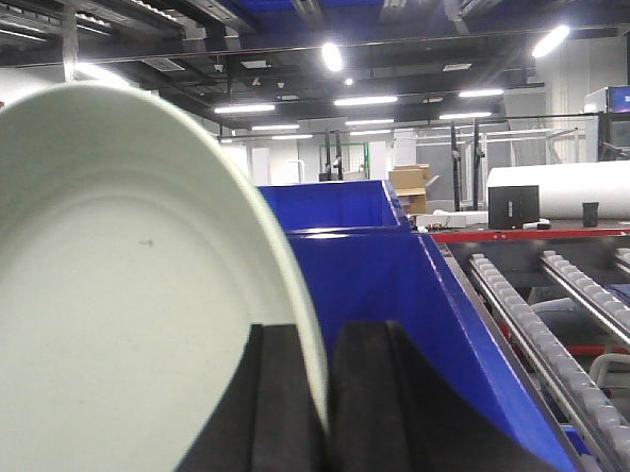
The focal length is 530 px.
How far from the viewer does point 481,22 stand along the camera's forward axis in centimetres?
98.7

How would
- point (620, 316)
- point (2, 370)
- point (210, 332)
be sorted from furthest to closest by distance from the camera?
point (620, 316)
point (2, 370)
point (210, 332)

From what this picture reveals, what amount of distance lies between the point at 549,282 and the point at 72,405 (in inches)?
41.00

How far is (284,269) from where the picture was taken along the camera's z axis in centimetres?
11.6

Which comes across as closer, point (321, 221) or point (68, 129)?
point (68, 129)

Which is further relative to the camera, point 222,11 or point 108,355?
point 222,11

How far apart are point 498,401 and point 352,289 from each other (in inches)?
14.82

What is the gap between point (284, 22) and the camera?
107.7 cm

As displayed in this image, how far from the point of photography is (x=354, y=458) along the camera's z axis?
0.076 metres

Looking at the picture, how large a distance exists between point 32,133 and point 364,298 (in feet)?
1.663

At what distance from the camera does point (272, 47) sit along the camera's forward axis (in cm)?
104.7

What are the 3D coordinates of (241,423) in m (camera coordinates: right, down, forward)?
(-0.012, 0.030, 0.085)

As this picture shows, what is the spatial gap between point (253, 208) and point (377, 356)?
57mm

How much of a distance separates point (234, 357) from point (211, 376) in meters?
0.011

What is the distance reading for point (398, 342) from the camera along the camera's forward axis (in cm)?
10.5

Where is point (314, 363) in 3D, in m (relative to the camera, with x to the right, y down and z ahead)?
(0.000, 0.023, 0.098)

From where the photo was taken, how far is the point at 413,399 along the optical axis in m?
0.088

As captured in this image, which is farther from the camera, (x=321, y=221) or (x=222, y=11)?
(x=321, y=221)

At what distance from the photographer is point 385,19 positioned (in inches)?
38.76

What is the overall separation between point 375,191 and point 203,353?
91.4 cm

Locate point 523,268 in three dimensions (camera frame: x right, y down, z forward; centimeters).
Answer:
(42.3, 6.6, 106.9)

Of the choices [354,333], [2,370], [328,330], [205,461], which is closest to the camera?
[205,461]

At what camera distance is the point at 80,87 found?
0.539 feet
